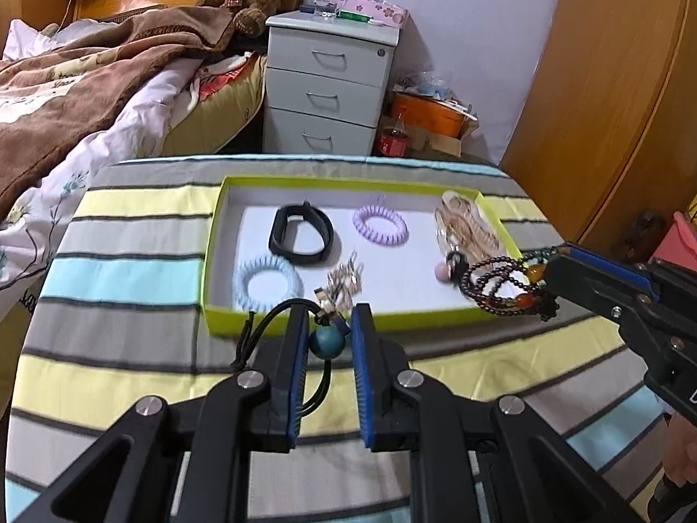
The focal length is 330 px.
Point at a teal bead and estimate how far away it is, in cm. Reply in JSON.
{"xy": [325, 341], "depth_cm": 11.4}
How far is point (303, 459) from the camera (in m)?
0.166
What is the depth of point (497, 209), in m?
0.393
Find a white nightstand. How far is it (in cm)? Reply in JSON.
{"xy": [328, 68], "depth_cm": 94.0}
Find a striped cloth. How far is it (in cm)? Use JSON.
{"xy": [117, 331], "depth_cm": 20.4}
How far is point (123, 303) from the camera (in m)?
0.222
